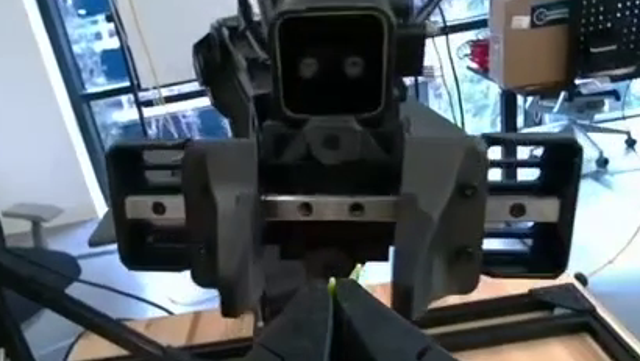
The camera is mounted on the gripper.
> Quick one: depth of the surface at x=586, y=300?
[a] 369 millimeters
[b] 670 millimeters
[b]
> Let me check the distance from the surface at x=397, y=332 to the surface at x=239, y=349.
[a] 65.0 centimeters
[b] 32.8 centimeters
[a]
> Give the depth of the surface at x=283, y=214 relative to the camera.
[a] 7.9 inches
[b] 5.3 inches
[a]
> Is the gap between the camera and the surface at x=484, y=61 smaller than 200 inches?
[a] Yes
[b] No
[a]
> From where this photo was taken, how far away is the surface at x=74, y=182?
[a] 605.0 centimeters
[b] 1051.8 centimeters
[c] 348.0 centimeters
[c]
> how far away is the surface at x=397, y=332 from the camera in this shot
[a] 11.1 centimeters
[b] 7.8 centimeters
[b]
